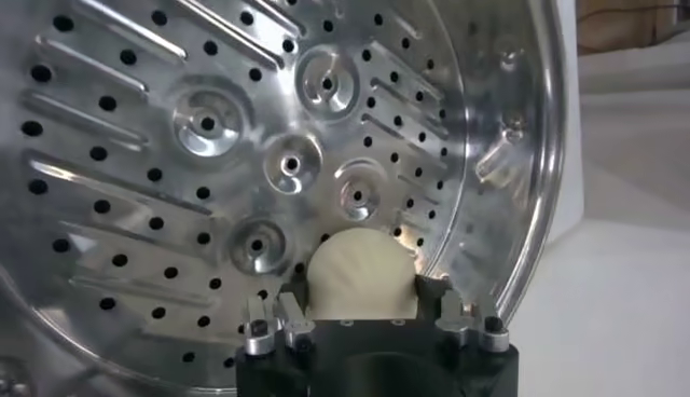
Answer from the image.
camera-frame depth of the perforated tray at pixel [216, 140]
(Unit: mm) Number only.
186
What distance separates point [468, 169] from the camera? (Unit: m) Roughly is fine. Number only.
0.27
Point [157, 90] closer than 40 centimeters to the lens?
Yep
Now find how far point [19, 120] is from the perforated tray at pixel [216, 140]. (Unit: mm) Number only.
78
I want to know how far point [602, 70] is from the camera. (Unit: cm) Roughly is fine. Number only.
117
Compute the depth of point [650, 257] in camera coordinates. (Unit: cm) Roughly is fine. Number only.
55
